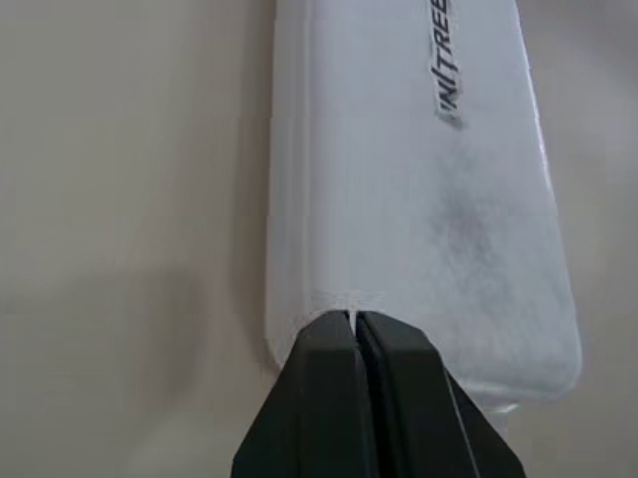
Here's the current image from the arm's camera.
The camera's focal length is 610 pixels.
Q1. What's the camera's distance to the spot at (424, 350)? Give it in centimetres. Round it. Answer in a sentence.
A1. The depth is 8 cm.

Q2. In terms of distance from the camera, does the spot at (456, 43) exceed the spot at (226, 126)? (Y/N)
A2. Y.

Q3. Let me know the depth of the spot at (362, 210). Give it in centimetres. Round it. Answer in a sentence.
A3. The camera is 13 cm from the spot at (362, 210).

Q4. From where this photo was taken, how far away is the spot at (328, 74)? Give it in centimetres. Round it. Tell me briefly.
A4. Roughly 14 cm.

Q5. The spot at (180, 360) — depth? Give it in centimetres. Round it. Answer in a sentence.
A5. It's 12 cm away.

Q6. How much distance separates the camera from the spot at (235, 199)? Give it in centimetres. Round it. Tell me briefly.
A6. Roughly 14 cm.

